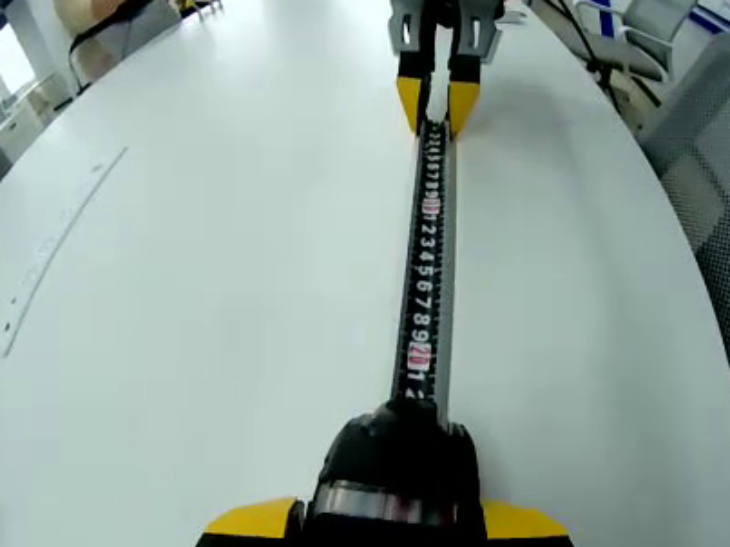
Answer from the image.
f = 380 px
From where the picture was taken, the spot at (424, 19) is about 26cm away.
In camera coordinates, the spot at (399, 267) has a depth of 23cm.
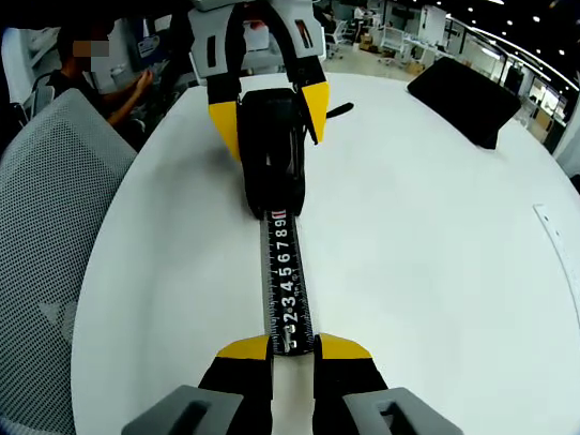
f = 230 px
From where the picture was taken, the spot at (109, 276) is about 15cm away.
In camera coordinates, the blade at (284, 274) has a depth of 14cm.
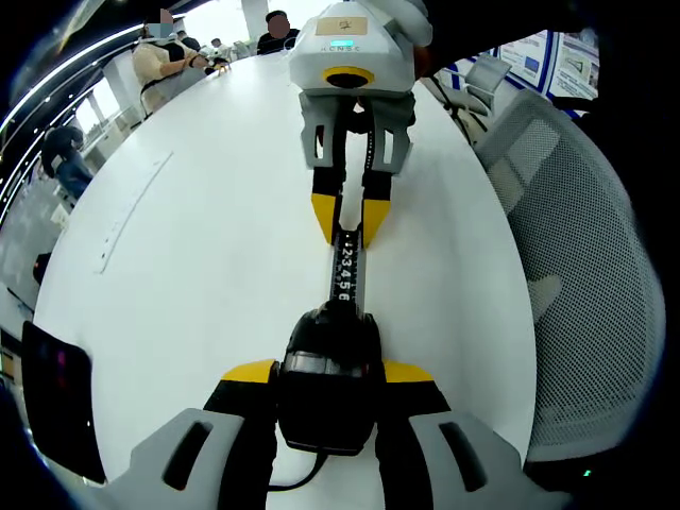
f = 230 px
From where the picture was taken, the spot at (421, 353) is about 16cm away.
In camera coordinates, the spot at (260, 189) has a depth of 26cm.
